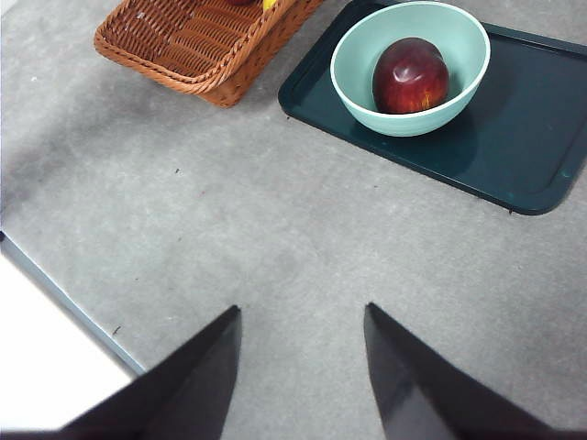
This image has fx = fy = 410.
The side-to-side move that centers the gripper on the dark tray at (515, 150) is seventeen centimetres right.
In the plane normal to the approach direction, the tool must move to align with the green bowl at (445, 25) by twelve centimetres right and ten centimetres up.
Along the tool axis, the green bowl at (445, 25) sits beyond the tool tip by twenty-seven centimetres.
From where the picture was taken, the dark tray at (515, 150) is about thirty-two centimetres away.
